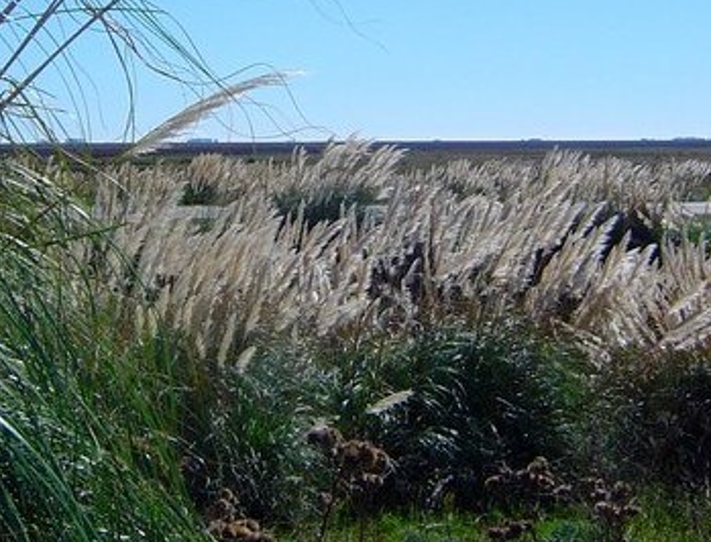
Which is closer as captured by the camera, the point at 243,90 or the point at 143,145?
the point at 243,90

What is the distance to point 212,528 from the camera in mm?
3452

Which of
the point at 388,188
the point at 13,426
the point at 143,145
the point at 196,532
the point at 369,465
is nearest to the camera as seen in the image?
the point at 13,426

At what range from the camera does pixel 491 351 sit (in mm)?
4943

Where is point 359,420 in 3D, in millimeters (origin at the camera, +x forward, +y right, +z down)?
(4641, 12, 445)

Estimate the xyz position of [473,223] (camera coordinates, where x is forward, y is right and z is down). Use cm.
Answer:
(588, 45, -18)

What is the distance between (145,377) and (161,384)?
355 mm

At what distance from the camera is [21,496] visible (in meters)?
2.55

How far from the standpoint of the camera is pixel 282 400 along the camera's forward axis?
442 cm

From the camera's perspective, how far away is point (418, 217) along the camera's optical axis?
6.24m

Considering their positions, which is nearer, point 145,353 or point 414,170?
point 145,353

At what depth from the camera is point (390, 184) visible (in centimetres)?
903

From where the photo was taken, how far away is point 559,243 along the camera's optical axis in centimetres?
613

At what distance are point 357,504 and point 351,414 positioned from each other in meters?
0.35

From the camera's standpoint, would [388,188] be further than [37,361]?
Yes

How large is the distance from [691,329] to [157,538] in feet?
8.72

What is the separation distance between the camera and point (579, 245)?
18.6ft

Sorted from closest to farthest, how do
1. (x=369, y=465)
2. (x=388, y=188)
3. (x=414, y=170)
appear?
(x=369, y=465) → (x=388, y=188) → (x=414, y=170)

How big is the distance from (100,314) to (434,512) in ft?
5.46

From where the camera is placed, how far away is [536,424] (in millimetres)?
4890

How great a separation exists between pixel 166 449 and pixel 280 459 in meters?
1.26

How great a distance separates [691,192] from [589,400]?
20.6ft

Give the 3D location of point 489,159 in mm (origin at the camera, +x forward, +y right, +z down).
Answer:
(14446, 1264, -1043)
